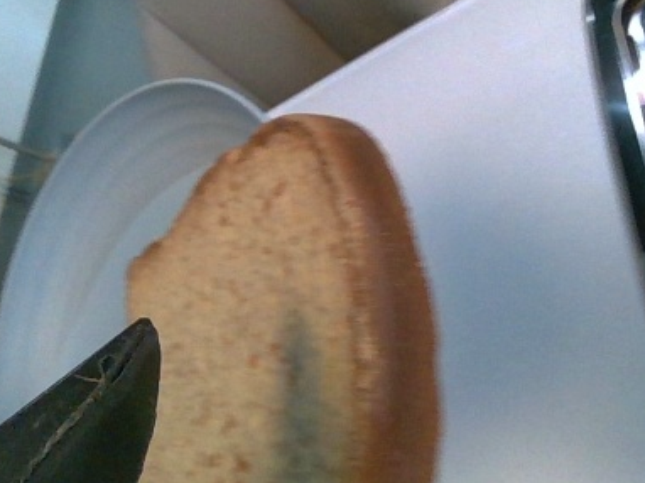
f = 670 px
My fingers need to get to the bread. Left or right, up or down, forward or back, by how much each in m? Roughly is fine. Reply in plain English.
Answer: Travel 0.03 m left, 0.03 m down and 0.03 m forward.
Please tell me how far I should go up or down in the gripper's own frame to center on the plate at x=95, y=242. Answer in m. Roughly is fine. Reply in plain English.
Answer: The gripper's vertical error to the plate at x=95, y=242, expressed in its own frame, is 0.10 m down.
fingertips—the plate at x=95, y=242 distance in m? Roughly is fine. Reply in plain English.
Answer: It measures 0.24 m.
